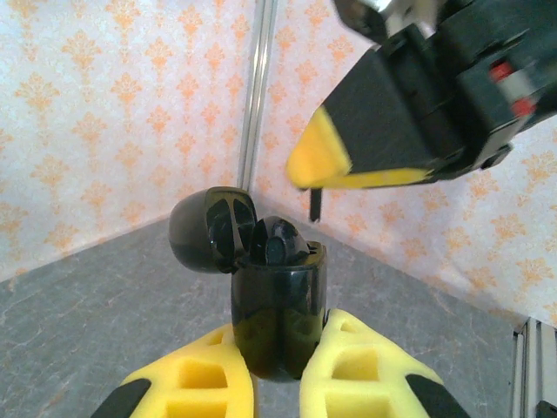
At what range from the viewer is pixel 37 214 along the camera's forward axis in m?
0.57

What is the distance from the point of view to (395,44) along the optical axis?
0.15 metres

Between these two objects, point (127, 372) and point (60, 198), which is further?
point (60, 198)

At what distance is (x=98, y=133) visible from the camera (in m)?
0.60

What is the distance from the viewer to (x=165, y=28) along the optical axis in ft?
2.05

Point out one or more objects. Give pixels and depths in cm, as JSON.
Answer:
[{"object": "black charging case", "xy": [278, 300], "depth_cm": 6.6}]

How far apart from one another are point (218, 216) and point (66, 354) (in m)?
0.50

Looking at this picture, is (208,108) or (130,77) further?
(208,108)

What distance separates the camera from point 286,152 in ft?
2.92

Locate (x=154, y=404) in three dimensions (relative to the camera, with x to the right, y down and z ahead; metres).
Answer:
(-0.020, 0.032, 0.055)

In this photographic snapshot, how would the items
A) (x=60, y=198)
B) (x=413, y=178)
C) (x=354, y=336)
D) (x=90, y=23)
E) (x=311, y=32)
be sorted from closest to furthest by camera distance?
(x=354, y=336), (x=413, y=178), (x=90, y=23), (x=60, y=198), (x=311, y=32)

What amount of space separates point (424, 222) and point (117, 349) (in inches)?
24.61

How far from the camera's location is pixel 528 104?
114 mm

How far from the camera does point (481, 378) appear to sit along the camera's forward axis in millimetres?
519

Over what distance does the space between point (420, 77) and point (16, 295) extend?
2.045 feet

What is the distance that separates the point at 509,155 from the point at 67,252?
825 millimetres

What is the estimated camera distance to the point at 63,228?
61.1cm

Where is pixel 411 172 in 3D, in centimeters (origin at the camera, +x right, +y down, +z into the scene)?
(6.0, -1.6, 15.0)
